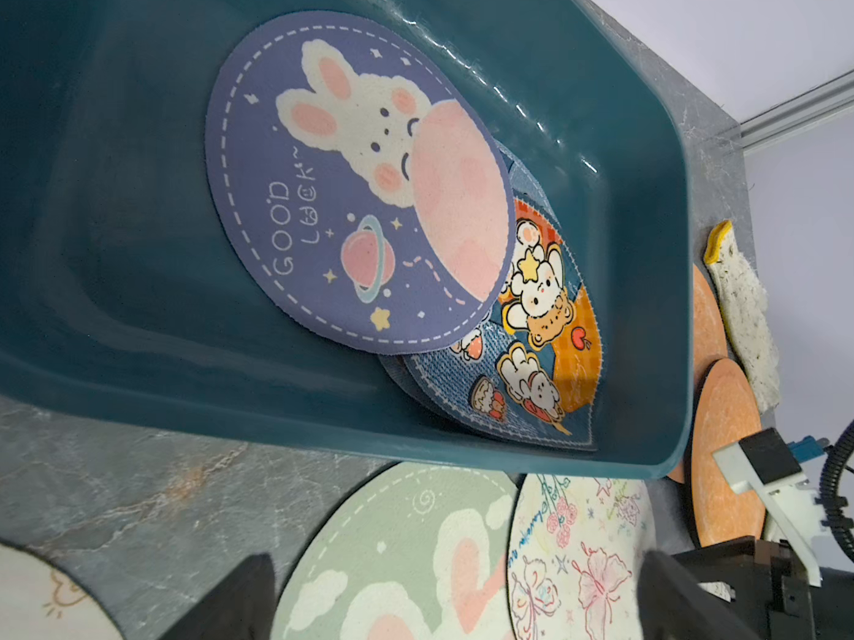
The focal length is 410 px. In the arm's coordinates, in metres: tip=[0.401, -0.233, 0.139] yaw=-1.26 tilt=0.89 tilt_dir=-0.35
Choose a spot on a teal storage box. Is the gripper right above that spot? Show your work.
Teal storage box: at (43, 237)
Spot straight below the gripper: (288, 505)
Error right in the image ≈ -0.095 m
Error up in the image ≈ 0.097 m
Image right, in the arm's axes = (cos(yaw), sin(yaw)) = (cos(-1.26), sin(-1.26)) = (0.306, -0.952)
Image up, in the arm's axes = (-sin(yaw), cos(yaw)) = (0.952, 0.306)
Move = error right × image right + error up × image up = -0.095 × (0.306, -0.952) + 0.097 × (0.952, 0.306) = (0.063, 0.120) m
Goal = tip + move = (0.401, -0.233) + (0.063, 0.120) = (0.464, -0.113) m
Distance to move = √(0.063² + 0.120²) = 0.136 m
Lined up (within 0.02 m)? 0.136 ≥ 0.02, so no
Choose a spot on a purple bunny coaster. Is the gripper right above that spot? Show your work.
Purple bunny coaster: at (349, 192)
Spot straight below the gripper: (288, 505)
Error right in the image ≈ 0.014 m
Error up in the image ≈ 0.142 m
Image right, in the arm's axes = (cos(yaw), sin(yaw)) = (cos(-1.26), sin(-1.26)) = (0.306, -0.952)
Image up, in the arm's axes = (-sin(yaw), cos(yaw)) = (0.952, 0.306)
Move = error right × image right + error up × image up = 0.014 × (0.306, -0.952) + 0.142 × (0.952, 0.306) = (0.139, 0.030) m
Goal = tip + move = (0.401, -0.233) + (0.139, 0.030) = (0.540, -0.203) m
Distance to move = √(0.139² + 0.030²) = 0.142 m
Lined up (within 0.02 m)? 0.142 ≥ 0.02, so no
